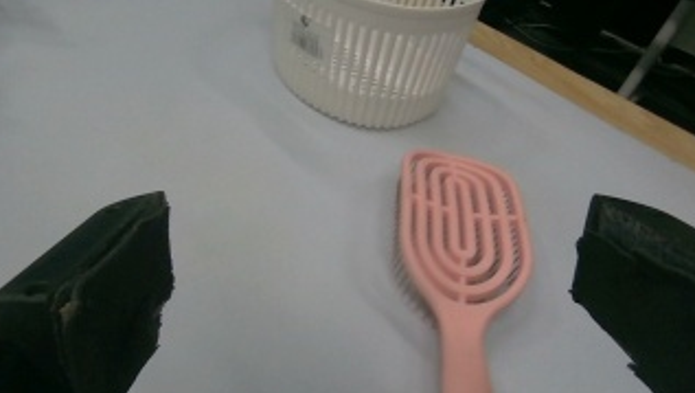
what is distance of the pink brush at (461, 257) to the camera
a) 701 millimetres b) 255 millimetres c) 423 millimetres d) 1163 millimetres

b

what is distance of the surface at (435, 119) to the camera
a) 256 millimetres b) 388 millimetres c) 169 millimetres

b

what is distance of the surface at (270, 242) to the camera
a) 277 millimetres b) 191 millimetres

a

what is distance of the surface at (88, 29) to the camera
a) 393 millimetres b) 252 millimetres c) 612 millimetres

a

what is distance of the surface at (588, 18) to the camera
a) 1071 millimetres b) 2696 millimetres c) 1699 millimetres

c

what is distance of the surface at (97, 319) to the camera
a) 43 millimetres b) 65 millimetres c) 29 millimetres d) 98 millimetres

b

